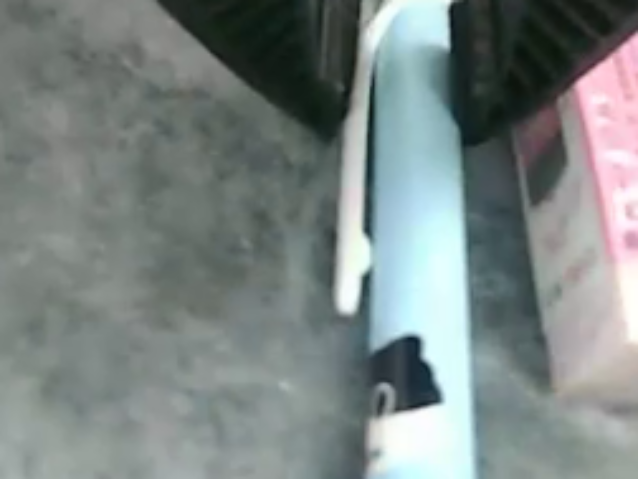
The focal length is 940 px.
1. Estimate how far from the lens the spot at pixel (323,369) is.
10.3 cm
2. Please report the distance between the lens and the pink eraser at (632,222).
9.8 cm
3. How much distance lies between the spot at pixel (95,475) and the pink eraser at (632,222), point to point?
6.1 cm
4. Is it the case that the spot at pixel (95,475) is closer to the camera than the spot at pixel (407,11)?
yep
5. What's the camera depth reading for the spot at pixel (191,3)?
10.1 cm
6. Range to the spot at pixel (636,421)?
10.3 cm
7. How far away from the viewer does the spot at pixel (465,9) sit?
11.3 cm
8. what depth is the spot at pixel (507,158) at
12.1 cm
